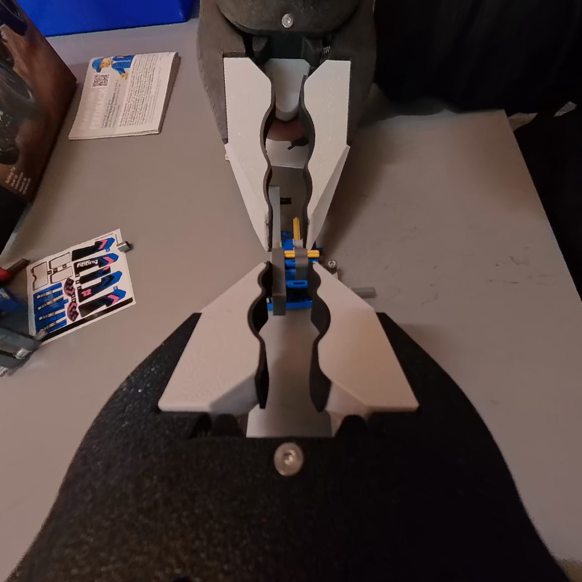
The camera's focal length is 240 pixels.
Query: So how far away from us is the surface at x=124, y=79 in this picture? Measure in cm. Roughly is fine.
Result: Roughly 29 cm.
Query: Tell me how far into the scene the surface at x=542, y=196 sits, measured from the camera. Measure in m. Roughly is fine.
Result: Maybe 0.20 m.
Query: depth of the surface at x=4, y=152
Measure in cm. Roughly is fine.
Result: It's 22 cm away.
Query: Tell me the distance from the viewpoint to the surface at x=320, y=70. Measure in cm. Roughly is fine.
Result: Around 13 cm.
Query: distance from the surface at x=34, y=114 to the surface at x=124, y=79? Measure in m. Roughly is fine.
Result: Estimated: 0.10 m.
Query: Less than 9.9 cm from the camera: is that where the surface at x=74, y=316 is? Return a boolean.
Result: False
